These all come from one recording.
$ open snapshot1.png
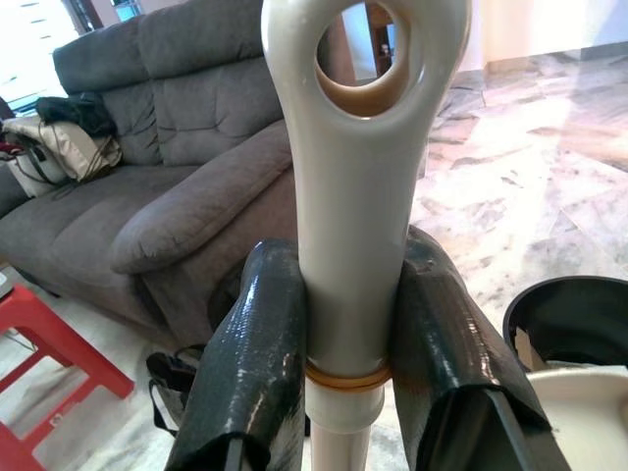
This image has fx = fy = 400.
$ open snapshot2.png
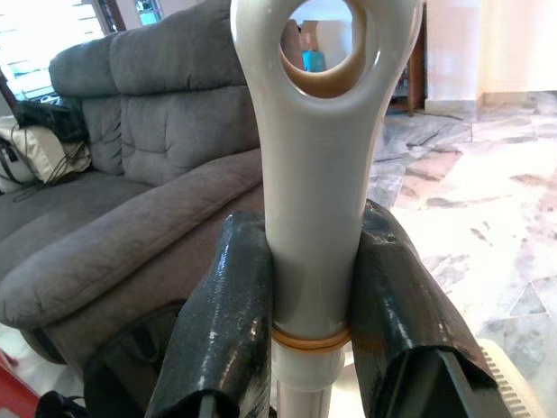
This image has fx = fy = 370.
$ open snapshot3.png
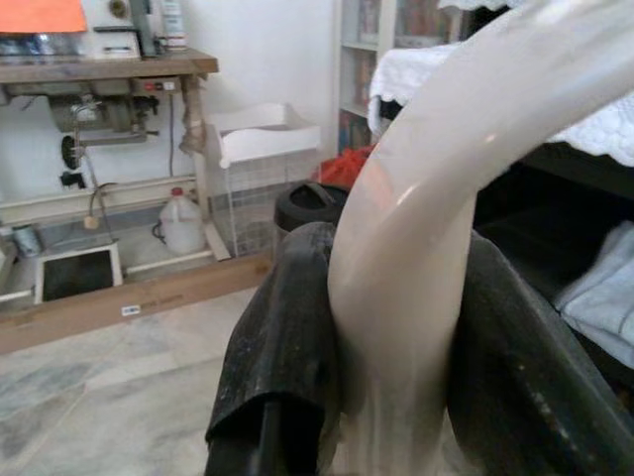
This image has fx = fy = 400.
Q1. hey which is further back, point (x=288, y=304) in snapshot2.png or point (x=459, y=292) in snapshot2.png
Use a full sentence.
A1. Of point (x=288, y=304) in snapshot2.png and point (x=459, y=292) in snapshot2.png, the one with the larger depth is point (x=459, y=292) in snapshot2.png.

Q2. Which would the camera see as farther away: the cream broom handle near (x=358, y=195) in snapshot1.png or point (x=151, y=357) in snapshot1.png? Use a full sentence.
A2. Between point (x=151, y=357) in snapshot1.png and the cream broom handle near (x=358, y=195) in snapshot1.png, the one that lies farther from the camera is point (x=151, y=357) in snapshot1.png.

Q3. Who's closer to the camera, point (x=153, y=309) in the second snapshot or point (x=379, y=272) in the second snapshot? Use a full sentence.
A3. Of point (x=153, y=309) in the second snapshot and point (x=379, y=272) in the second snapshot, nearest the camera position is point (x=379, y=272) in the second snapshot.

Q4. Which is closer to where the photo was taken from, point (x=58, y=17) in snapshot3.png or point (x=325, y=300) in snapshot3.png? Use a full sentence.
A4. Measured from the camera, the closer of point (x=58, y=17) in snapshot3.png and point (x=325, y=300) in snapshot3.png is point (x=325, y=300) in snapshot3.png.

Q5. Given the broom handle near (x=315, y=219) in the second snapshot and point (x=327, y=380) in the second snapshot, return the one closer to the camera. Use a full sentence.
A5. Looking at the broom handle near (x=315, y=219) in the second snapshot and point (x=327, y=380) in the second snapshot, the camera sits closer to the broom handle near (x=315, y=219) in the second snapshot.

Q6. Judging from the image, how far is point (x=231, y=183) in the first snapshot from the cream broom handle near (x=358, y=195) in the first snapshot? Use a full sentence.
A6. In the real scene, point (x=231, y=183) in the first snapshot and the cream broom handle near (x=358, y=195) in the first snapshot are separated by 0.885 metres, point to point.

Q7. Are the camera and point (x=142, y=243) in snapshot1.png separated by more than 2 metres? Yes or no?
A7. No.

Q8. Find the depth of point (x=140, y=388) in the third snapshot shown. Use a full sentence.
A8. The camera is separated from point (x=140, y=388) in the third snapshot shown by 1.030 metres.

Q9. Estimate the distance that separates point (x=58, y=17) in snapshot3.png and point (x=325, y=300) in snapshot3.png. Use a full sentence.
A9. The distance from point (x=58, y=17) in snapshot3.png to point (x=325, y=300) in snapshot3.png is 1.322 metres.

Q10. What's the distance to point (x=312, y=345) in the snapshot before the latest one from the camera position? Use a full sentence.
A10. The distance from the camera to point (x=312, y=345) in the snapshot before the latest one is 0.088 metres.

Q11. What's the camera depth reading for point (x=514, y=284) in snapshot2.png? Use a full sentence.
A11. Looking through the camera, point (x=514, y=284) in snapshot2.png is about 1.098 metres away.

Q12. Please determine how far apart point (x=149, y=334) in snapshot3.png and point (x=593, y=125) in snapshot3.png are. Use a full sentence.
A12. The straight-line distance between point (x=149, y=334) in snapshot3.png and point (x=593, y=125) in snapshot3.png is 1.183 metres.

